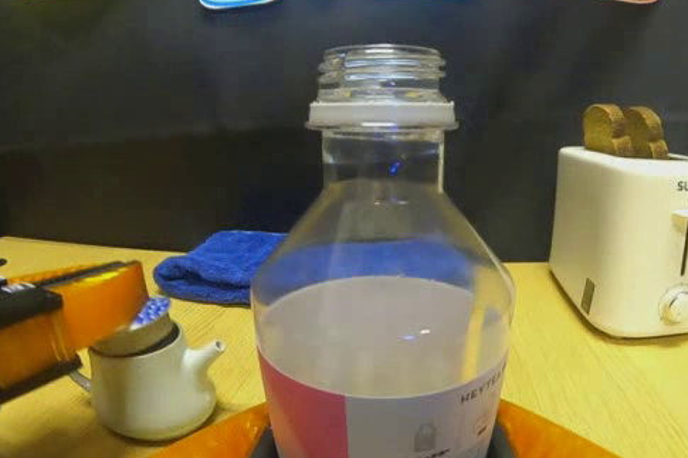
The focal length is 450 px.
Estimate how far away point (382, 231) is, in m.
0.088
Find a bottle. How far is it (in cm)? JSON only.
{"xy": [383, 285], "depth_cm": 8.3}
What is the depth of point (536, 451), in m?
0.096
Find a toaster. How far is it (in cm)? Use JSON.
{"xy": [641, 229], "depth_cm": 28.4}
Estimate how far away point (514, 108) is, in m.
0.492
